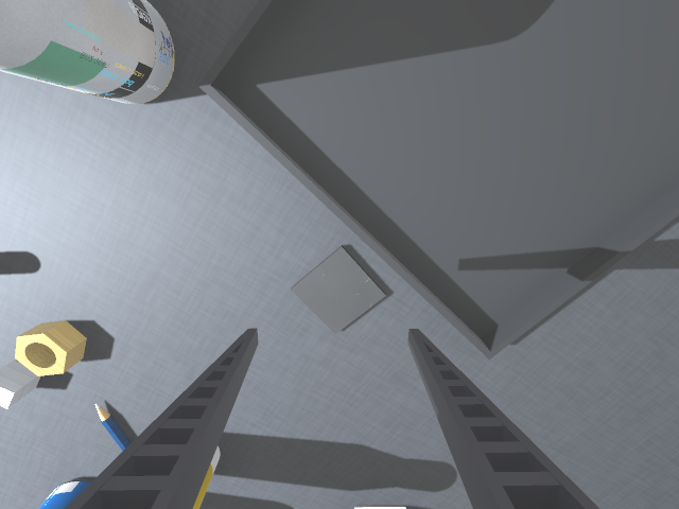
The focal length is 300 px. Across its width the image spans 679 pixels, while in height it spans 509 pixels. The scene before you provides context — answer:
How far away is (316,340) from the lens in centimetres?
21.7

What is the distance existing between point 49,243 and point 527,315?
31.7 centimetres

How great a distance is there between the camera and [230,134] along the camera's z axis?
0.17 metres

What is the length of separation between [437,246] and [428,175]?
4.5 centimetres

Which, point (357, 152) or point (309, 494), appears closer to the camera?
point (357, 152)

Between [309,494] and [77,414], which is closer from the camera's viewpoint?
[77,414]

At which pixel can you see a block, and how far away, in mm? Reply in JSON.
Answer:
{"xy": [16, 383], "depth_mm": 212}

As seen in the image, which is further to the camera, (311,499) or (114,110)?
(311,499)

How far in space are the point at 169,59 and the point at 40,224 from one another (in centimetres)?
13.7

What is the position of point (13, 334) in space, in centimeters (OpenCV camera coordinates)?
(-23.7, 5.8, 21.6)

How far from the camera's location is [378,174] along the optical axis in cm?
17.8

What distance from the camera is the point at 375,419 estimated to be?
239mm

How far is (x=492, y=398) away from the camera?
0.761 feet

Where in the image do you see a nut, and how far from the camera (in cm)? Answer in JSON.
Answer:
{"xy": [55, 338], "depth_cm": 20.0}

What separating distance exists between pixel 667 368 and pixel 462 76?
0.862 feet

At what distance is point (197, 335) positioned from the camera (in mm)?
216

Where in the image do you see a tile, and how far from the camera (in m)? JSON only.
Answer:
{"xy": [337, 290], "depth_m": 0.200}

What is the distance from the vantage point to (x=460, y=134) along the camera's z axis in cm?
17.1

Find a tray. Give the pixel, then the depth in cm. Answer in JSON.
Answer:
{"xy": [471, 137], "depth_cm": 17.1}

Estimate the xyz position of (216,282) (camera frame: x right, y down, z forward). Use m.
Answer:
(-0.084, 0.019, 0.203)

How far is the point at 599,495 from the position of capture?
10.41 inches
